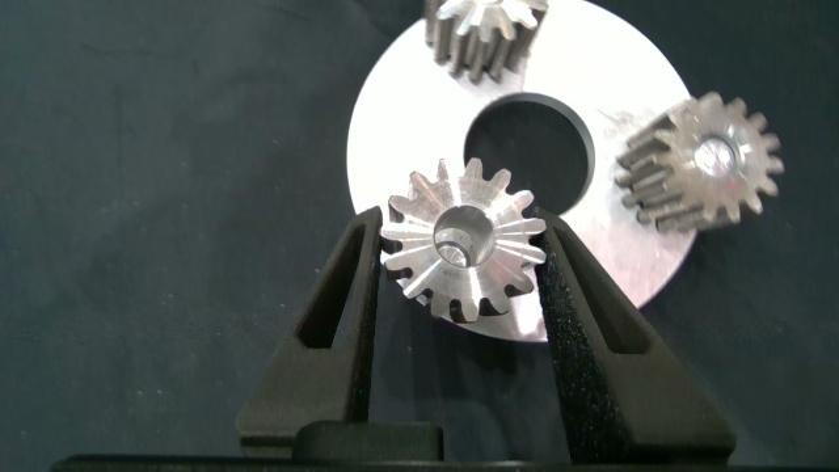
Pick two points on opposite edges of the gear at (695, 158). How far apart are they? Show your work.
Physical size ~ 4.0 cm
Edge pixels: (674, 108), (723, 225)
Apparent size = sqrt((723 - 674)**2 + (225 - 108)**2) = 127 px
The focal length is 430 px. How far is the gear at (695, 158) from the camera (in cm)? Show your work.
Depth = focal length * physical size / apparent size = 430 * 4.0 / 127 = 13.5 cm
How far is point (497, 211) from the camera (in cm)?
10.8
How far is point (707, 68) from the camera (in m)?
0.176
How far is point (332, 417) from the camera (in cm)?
6.5
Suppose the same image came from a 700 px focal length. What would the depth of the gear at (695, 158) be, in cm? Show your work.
Depth = focal length * physical size / apparent size = 700 * 4.0 / 127 = 22.0 cm
